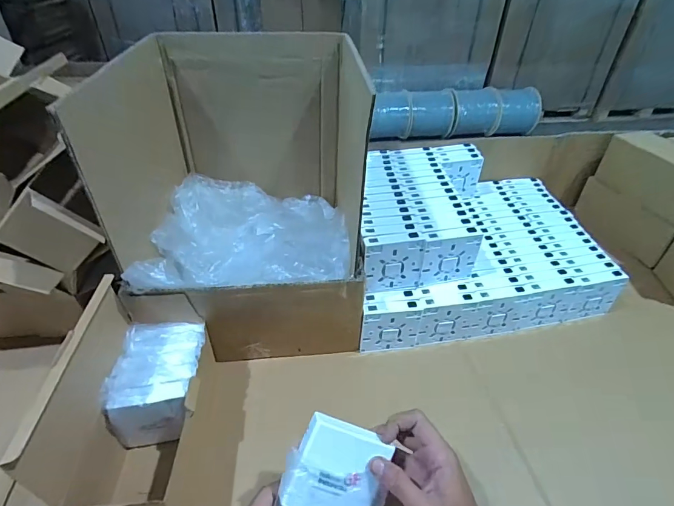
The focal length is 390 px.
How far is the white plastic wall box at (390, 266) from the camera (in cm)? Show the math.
Opposite edges: (363, 263), (422, 263)
Actual span: about 8.5 cm
Span in the image = 422 - 363 = 59 px
Depth = focal length * actual span / span in the image = 390 * 8.5 / 59 = 56.2 cm
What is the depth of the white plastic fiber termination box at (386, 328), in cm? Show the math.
Opposite edges: (361, 327), (420, 327)
Actual span: about 8.7 cm
Span in the image = 420 - 361 = 59 px
Depth = focal length * actual span / span in the image = 390 * 8.7 / 59 = 57.5 cm
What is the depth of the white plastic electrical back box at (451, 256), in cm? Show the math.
Opposite edges: (422, 254), (477, 254)
Actual span: about 8.2 cm
Span in the image = 477 - 422 = 55 px
Depth = focal length * actual span / span in the image = 390 * 8.2 / 55 = 58.1 cm
